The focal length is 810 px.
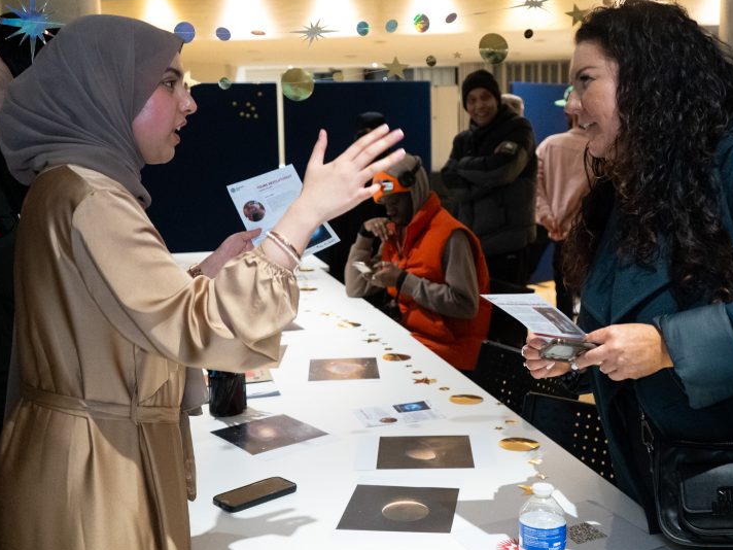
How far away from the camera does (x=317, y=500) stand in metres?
1.73

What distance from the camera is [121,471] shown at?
139cm

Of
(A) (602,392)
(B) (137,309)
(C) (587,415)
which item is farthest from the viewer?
(C) (587,415)

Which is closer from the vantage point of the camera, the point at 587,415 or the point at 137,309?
the point at 137,309

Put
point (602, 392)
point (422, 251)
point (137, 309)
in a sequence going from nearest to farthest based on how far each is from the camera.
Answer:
point (137, 309), point (602, 392), point (422, 251)

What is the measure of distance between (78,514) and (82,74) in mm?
740

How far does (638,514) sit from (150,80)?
4.13ft

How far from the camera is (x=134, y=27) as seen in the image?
1.47m

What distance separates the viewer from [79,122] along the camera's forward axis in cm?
142

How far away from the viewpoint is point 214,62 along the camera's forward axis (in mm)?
14096

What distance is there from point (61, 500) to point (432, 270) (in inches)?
88.9

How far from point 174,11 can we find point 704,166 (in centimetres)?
987

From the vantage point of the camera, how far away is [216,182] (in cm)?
596

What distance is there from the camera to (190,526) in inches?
64.6

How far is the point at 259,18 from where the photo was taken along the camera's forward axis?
10170 mm

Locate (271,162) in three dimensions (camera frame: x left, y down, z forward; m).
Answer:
(0.70, -0.83, 5.96)

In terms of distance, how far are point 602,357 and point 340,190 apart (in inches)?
20.8

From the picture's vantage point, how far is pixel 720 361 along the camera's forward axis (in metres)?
1.29

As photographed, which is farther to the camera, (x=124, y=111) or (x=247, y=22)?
(x=247, y=22)

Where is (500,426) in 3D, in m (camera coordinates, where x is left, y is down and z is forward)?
(-0.35, 0.40, 2.11)

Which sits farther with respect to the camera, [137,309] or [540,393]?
[540,393]

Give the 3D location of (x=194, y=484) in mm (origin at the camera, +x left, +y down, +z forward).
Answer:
(344, 420, 1655)

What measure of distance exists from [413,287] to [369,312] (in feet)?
1.14
